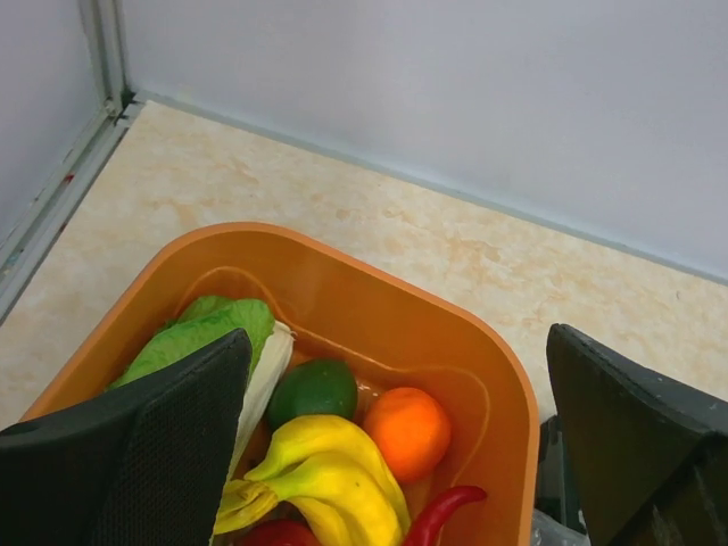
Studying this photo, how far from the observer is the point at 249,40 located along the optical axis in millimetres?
576

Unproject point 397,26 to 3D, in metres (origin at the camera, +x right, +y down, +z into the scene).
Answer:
(0.038, -0.271, 0.537)

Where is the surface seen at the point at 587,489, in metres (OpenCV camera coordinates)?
(0.053, 0.052, 0.113)

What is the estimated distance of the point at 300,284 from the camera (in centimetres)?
38.2

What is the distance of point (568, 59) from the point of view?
1.761 ft

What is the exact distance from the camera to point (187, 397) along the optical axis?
10.6 cm

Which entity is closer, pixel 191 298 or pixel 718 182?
pixel 191 298

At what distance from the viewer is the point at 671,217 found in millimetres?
697

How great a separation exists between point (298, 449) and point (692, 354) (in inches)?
23.34

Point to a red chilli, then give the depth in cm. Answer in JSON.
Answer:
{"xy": [446, 512], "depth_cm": 32.1}

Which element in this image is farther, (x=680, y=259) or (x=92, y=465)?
(x=680, y=259)

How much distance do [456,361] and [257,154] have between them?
1.256ft

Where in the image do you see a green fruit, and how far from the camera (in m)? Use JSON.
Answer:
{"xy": [312, 389], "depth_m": 0.382}

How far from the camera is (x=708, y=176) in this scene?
2.077 ft

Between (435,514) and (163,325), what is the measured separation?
0.222 meters

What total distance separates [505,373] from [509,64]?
14.89 inches

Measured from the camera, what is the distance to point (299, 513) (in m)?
0.356

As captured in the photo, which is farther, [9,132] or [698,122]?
[698,122]

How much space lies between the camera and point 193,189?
567 mm

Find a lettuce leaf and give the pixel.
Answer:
(201, 336)
